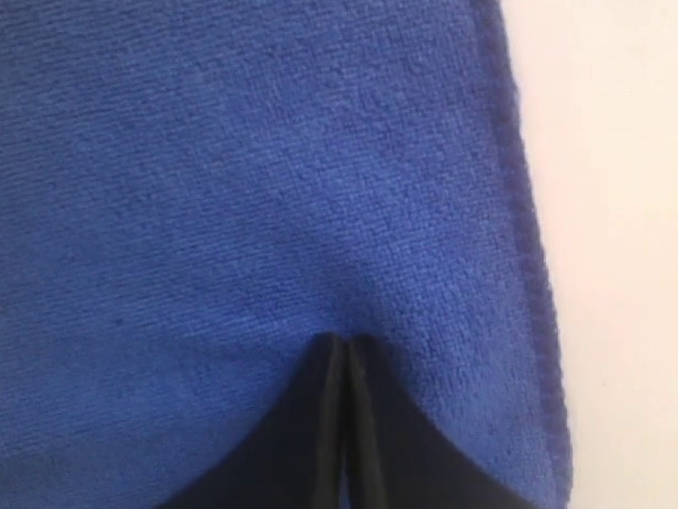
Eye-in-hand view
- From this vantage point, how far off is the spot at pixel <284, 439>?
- 0.077 m
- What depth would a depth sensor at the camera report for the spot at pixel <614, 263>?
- 0.120 m
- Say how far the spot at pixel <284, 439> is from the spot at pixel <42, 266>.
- 0.068 m
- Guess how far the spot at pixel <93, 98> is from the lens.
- 0.106 m
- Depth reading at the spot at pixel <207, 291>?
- 0.114 m
